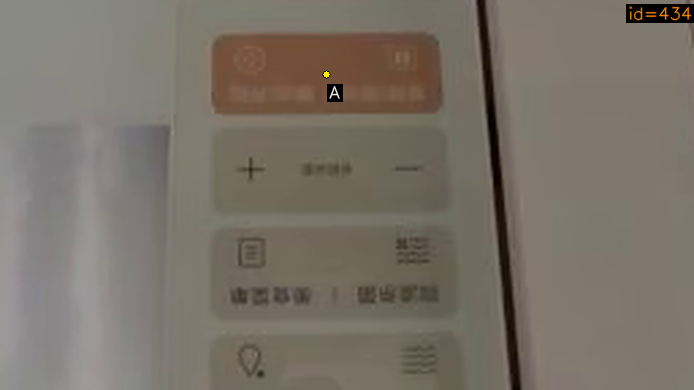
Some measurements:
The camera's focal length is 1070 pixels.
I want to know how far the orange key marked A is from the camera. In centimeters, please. 27
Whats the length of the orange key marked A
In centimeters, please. 6
